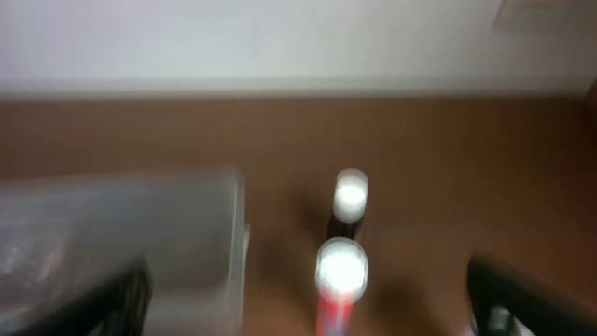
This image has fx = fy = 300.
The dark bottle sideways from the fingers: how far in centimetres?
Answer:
right by 5.1
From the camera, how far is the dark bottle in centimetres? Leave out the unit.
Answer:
28.5
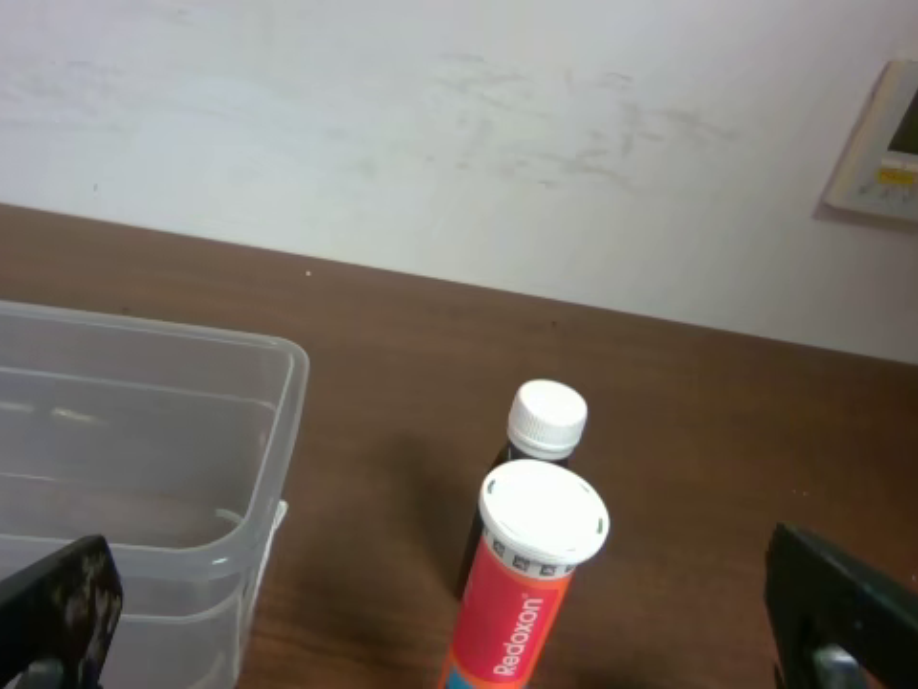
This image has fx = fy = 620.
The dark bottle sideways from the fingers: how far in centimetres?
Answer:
right by 5.1
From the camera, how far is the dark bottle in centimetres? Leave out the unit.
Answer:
24.5
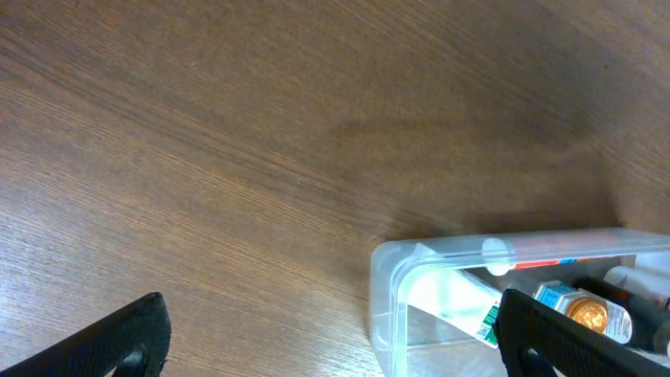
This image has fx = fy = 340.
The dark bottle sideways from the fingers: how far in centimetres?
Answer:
right by 28.9
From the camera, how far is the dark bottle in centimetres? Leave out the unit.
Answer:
31.0
